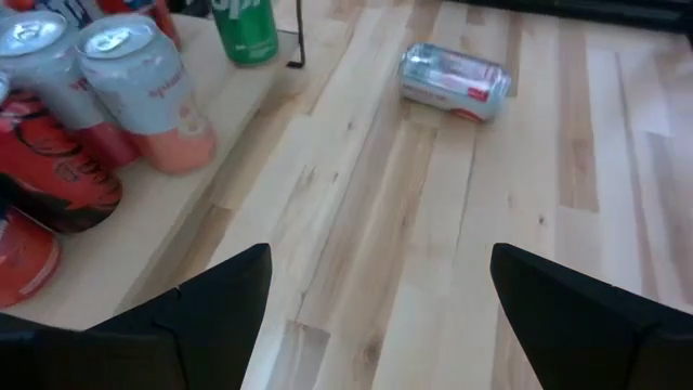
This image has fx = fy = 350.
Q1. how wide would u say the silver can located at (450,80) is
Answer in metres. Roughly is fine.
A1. 0.06 m

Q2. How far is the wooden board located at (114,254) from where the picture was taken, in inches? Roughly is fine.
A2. 11 in

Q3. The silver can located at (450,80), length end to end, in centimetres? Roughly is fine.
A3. 12 cm

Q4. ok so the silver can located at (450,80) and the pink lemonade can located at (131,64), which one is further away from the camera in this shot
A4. The silver can

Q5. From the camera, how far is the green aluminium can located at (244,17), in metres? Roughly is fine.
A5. 0.37 m

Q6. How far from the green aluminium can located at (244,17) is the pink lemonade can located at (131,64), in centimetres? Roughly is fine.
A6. 17 cm

